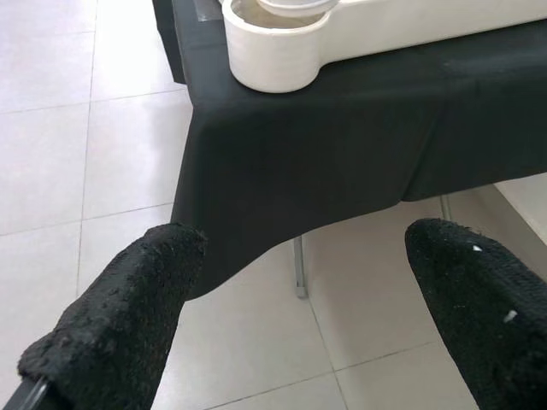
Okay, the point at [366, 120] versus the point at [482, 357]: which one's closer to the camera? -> point at [482, 357]
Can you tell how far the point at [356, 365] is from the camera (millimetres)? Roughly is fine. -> 782
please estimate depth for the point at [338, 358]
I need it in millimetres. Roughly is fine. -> 787
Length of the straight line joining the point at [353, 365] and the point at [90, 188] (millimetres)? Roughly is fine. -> 854
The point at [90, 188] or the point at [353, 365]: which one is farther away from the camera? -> point at [90, 188]
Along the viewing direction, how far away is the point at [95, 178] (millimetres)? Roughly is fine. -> 1027
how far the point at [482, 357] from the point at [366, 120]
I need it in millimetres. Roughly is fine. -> 256
